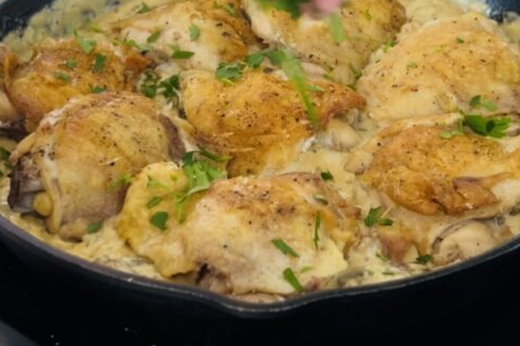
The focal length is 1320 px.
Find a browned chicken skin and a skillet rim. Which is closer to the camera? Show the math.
Browned chicken skin: pixel (242, 230), depth ≈ 57.8 cm
Skillet rim: pixel (291, 300), depth ≈ 51.1 cm
Compare the depths: 51.1 < 57.8
Closer to the camera: skillet rim
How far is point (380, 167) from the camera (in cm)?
64.5
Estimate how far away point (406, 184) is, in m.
0.627
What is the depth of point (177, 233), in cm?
59.0
